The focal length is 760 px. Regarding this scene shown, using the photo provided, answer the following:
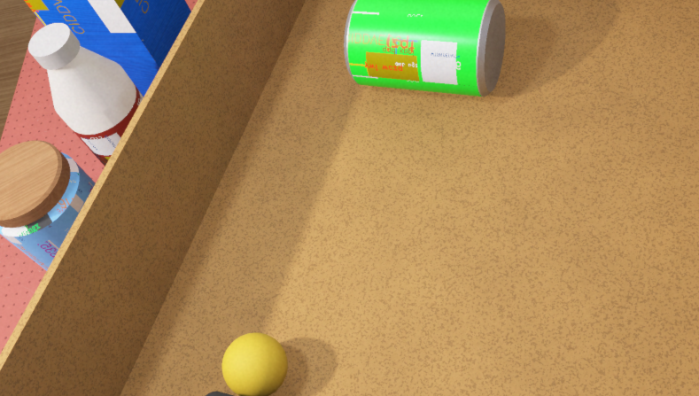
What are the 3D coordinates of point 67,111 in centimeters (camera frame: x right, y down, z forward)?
(-19.6, -6.0, 52.9)

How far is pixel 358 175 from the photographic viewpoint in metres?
0.59

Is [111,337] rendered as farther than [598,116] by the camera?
No

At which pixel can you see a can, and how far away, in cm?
(425, 42), 55.6 cm

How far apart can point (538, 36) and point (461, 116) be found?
3.82 inches

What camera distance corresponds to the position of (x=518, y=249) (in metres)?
0.52

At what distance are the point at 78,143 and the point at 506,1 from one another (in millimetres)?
398

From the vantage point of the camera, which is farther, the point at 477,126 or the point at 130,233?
the point at 477,126

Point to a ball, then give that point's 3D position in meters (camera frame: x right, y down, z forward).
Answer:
(254, 366), at (-0.060, 0.106, 0.479)

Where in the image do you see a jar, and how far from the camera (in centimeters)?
(33,197), 52.9 centimeters

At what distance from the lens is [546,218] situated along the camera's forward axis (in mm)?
529

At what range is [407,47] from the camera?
56.2 cm

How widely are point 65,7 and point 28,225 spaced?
0.539ft

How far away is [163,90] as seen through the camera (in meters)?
0.53

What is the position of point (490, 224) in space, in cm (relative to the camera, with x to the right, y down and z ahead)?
(9.9, 1.9, 53.7)

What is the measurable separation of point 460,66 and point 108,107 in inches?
9.89

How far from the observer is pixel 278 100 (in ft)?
2.14

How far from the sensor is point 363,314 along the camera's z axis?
52.4cm

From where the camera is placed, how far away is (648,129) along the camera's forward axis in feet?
1.79
